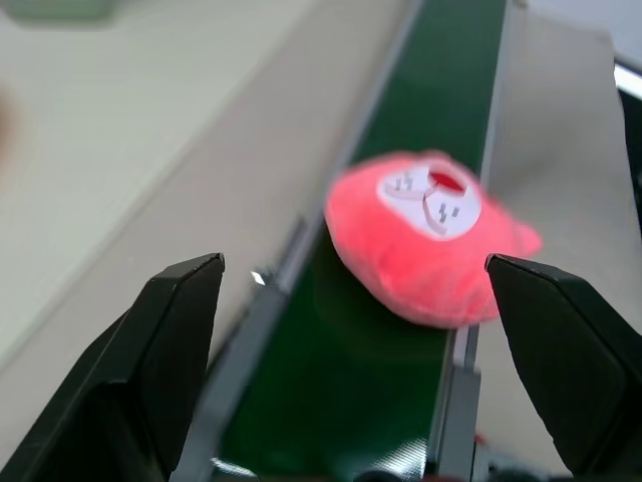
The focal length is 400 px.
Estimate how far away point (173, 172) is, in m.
0.300
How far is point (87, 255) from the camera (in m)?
0.253
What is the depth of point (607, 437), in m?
0.062
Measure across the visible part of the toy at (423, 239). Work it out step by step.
Actual span ≈ 6.9 cm
Edges: (373, 295), (476, 182)
Span in the image = √((476 - 373)² + (295 - 182)²) = 153 px
